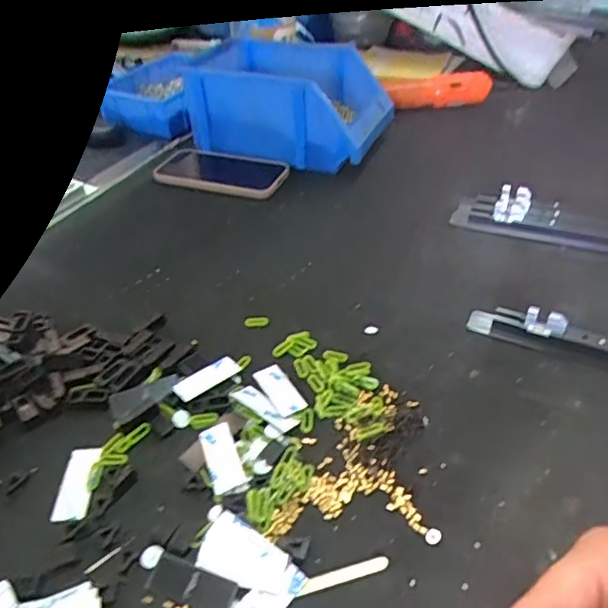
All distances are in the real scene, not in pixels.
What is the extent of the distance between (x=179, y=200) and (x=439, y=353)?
1.169 ft

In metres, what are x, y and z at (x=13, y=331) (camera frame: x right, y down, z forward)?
(-0.236, 0.022, 0.429)

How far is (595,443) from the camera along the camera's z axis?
0.347 metres

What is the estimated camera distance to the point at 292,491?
1.087 ft

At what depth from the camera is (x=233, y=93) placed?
24.36 inches

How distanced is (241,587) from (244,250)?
31.6 centimetres

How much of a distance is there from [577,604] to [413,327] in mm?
256

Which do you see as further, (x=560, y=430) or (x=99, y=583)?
(x=560, y=430)

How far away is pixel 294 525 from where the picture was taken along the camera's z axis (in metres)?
0.316

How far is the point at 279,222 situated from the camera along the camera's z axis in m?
0.559

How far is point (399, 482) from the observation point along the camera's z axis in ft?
1.092

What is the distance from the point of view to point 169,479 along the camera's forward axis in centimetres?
34.1

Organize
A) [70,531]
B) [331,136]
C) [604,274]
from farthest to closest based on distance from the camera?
[331,136], [604,274], [70,531]

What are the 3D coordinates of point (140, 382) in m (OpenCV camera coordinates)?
(-0.123, 0.059, 0.399)

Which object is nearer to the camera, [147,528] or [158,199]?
[147,528]

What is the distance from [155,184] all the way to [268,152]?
0.471 feet

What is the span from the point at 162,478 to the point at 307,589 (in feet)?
0.380

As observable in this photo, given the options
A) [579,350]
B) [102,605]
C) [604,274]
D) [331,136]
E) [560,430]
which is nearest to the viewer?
[102,605]

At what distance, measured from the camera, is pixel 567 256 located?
0.519 metres

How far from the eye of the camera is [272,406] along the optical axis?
37.9cm

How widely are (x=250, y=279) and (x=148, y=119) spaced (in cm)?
36.6

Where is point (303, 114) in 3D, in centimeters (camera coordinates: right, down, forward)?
(0.0, -21.6, 60.0)

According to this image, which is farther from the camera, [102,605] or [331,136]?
[331,136]
